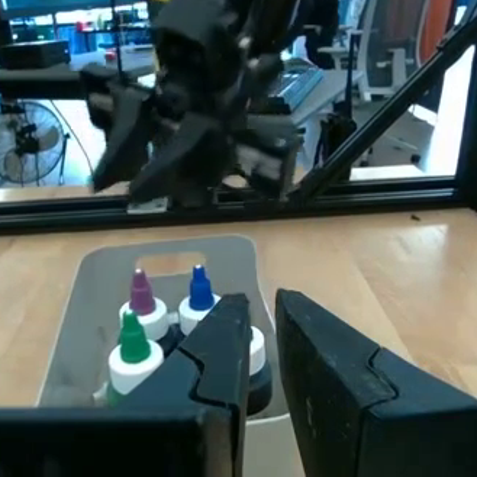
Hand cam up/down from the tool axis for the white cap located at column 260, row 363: Down
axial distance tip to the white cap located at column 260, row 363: 0.102 metres
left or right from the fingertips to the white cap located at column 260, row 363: Right
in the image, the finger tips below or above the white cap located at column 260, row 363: Above
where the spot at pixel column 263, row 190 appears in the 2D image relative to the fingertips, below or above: Above
